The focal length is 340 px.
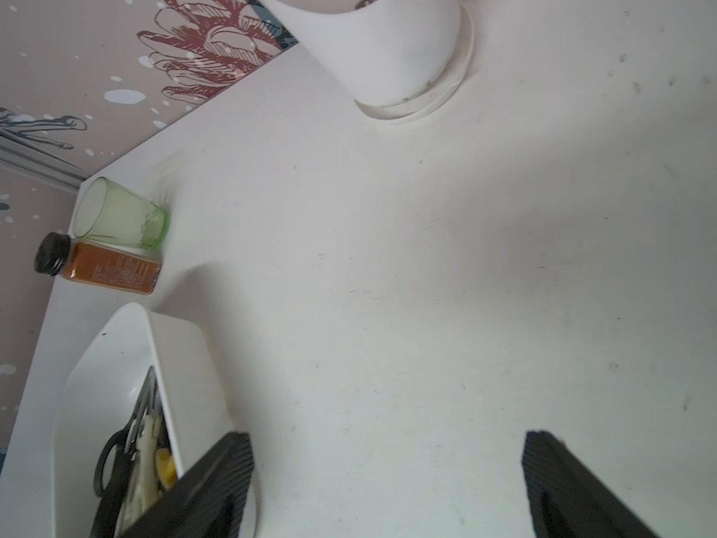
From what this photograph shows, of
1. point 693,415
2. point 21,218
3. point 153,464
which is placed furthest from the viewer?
point 21,218

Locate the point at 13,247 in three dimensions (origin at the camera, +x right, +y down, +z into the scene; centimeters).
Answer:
(-60.3, -3.7, 63.6)

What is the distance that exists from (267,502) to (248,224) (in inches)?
9.30

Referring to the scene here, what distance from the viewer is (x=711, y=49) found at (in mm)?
185

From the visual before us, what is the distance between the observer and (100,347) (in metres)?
0.380

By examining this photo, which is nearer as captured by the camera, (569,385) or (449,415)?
(569,385)

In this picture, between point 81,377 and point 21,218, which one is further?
point 21,218

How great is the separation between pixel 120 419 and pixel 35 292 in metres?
0.425

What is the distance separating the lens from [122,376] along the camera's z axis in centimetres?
40.8

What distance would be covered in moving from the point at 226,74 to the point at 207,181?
0.206 metres

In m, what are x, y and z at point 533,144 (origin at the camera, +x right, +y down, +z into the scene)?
(0.123, -0.081, 0.226)

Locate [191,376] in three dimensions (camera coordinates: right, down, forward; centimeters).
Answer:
(-14.1, 8.5, 30.3)

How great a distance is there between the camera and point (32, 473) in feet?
1.517

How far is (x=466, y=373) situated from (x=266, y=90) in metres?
0.386

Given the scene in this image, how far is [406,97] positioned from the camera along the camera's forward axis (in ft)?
0.892

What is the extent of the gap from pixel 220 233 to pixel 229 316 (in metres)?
0.095

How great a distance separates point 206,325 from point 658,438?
0.363 metres

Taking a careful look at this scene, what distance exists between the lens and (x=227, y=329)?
1.120 ft

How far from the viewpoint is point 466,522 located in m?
0.196

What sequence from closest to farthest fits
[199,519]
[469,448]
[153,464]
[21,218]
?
[199,519] < [469,448] < [153,464] < [21,218]

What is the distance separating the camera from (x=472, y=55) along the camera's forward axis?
268 millimetres

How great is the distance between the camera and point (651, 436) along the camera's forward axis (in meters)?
0.163

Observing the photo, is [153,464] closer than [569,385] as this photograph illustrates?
No
